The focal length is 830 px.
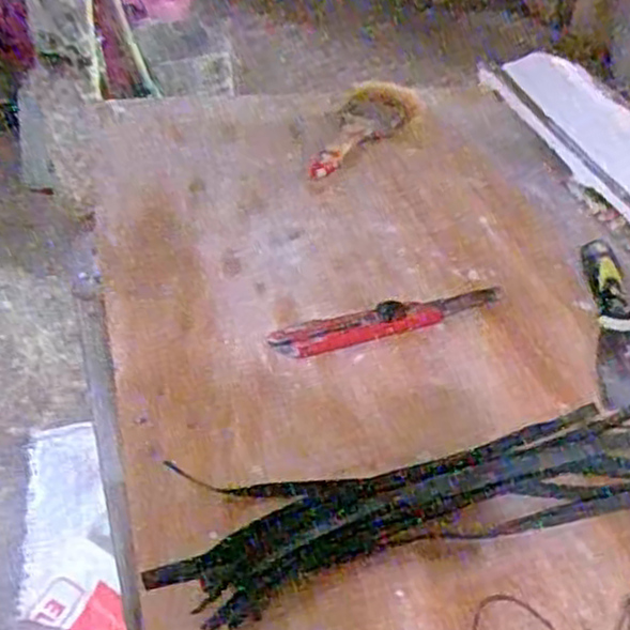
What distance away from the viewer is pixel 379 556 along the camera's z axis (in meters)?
0.469

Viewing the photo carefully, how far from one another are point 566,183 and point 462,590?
0.484 meters

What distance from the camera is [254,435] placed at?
1.782 feet

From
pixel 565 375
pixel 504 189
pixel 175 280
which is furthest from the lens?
pixel 504 189

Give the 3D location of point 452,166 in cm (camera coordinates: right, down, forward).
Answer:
(14.5, -15.5, 87.2)

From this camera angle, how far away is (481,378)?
0.601m

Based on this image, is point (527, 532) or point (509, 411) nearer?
point (527, 532)

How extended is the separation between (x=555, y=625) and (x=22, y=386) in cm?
145.6

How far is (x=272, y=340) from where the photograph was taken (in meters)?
0.615

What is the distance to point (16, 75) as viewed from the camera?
213.8 centimetres

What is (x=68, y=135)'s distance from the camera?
2.049 m

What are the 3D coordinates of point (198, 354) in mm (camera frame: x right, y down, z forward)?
(-85, 29, 607)

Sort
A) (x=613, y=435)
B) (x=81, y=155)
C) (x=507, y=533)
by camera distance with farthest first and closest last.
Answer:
1. (x=81, y=155)
2. (x=613, y=435)
3. (x=507, y=533)

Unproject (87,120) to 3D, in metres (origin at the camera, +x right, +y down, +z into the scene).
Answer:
(-0.533, -0.455, 1.986)

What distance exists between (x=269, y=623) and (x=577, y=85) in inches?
29.06

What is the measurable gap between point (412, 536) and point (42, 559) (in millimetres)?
1034

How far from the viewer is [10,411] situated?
1.643 meters

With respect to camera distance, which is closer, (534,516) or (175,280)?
(534,516)

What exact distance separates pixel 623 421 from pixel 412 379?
14.8 cm

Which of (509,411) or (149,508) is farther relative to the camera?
(509,411)

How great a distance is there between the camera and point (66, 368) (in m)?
1.770

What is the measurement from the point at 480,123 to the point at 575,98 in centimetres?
12.2

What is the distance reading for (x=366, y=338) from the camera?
24.56 inches
